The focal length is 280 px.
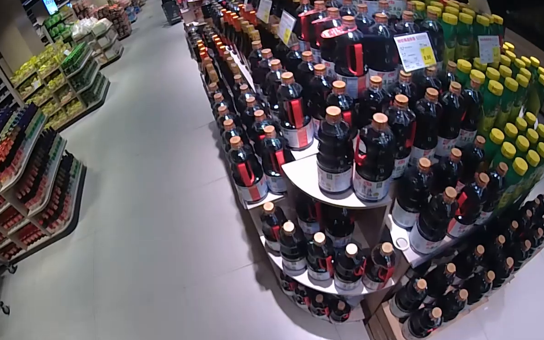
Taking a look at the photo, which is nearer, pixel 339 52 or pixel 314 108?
pixel 339 52

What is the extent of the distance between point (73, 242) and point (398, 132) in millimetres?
2495

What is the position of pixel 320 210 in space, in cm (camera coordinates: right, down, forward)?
(15.8, 13.2, 91.0)

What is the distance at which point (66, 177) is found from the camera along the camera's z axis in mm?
2126

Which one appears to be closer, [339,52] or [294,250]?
[339,52]

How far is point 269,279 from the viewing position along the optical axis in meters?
1.582

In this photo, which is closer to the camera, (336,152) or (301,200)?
(336,152)

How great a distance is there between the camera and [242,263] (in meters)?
1.667

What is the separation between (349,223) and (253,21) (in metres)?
1.033

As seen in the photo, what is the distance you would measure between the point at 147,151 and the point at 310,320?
1952 mm

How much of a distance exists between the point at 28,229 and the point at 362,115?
8.554 ft

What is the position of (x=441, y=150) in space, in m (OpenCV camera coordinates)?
(0.524, -0.078, 0.767)

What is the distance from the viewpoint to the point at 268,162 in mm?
902

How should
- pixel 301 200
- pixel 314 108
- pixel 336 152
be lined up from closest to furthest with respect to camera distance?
pixel 336 152
pixel 314 108
pixel 301 200

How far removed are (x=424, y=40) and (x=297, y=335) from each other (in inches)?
57.95

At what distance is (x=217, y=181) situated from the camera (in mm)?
2014

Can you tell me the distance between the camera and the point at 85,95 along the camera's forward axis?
315.7 centimetres

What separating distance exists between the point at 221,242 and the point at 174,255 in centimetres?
32.7

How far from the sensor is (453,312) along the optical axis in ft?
2.298

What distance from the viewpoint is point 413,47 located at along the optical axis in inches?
26.93

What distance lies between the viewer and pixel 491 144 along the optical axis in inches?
30.09

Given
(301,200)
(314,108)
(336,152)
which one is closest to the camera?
(336,152)

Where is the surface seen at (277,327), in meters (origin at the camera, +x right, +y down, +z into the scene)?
(0.037, 0.866, 1.387)
